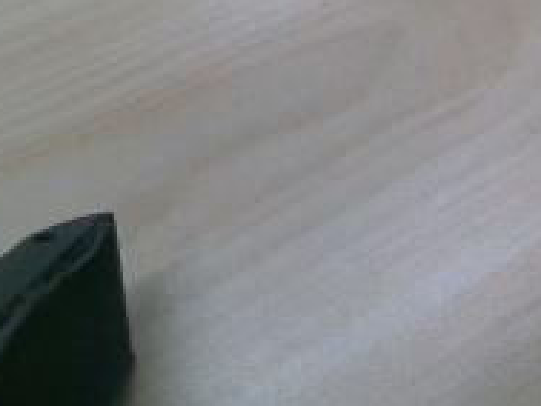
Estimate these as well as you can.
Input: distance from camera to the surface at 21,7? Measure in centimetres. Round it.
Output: about 15 centimetres
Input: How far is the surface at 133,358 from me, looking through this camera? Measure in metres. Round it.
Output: about 0.10 metres
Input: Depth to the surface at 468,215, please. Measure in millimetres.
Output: about 112 millimetres
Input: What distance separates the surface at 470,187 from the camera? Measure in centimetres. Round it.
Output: about 11 centimetres
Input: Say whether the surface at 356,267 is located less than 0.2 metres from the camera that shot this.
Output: yes
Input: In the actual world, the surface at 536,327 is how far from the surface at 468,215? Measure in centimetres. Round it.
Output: about 2 centimetres
